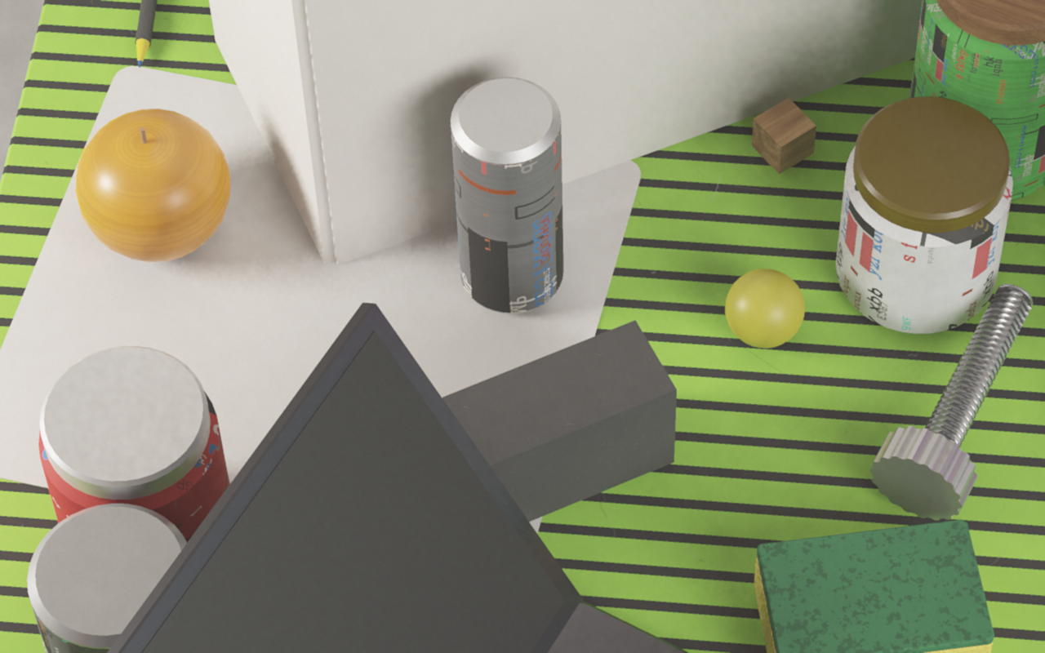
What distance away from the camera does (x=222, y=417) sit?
157.5 centimetres

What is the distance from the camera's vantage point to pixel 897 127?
1542 millimetres

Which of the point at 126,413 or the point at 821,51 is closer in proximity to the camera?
the point at 126,413

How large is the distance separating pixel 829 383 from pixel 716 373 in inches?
2.23

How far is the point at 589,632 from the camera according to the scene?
1489 millimetres

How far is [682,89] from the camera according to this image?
5.346 ft

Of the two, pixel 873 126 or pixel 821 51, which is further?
pixel 821 51

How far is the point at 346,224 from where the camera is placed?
160.1 cm

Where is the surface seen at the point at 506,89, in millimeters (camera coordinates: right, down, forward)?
(-8, -114, 1518)

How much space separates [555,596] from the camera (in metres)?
1.48

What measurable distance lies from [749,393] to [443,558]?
0.735 ft

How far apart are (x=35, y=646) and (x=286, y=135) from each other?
29.0 centimetres

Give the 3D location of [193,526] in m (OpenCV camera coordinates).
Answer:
(-0.153, 0.093, 1.464)

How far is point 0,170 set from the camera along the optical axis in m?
2.70

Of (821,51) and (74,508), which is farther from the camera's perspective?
(821,51)

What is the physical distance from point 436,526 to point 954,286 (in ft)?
1.01

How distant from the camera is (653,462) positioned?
5.069ft
